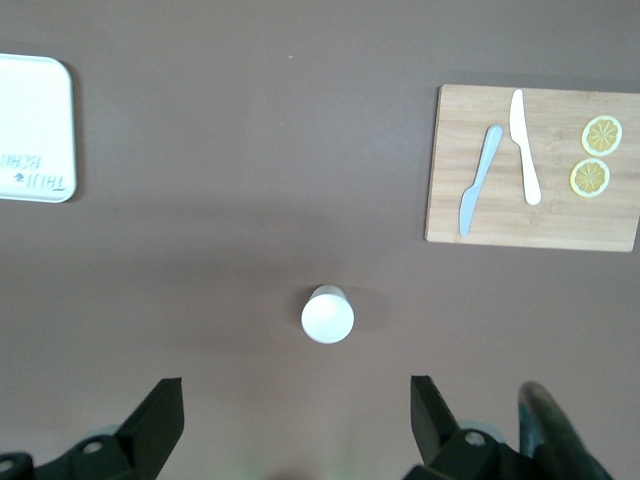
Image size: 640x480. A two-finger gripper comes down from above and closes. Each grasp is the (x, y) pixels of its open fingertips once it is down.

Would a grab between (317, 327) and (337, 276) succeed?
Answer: No

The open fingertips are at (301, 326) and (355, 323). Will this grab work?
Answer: Yes

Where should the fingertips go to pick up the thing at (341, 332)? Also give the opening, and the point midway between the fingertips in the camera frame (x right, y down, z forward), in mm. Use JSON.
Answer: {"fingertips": [[299, 311], [356, 313]], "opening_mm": 90, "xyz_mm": [8, 111, 608]}

